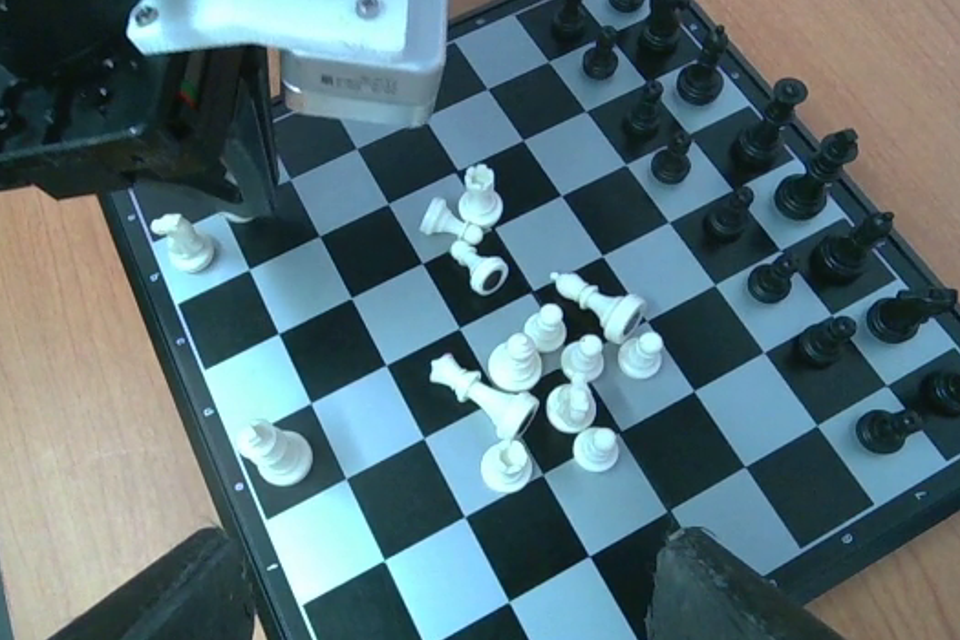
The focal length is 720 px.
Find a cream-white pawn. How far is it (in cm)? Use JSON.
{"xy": [189, 249], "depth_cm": 28.4}
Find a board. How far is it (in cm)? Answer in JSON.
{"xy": [445, 615], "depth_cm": 24.0}
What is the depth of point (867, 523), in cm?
24.5
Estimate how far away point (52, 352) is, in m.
0.300
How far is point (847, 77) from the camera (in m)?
0.333
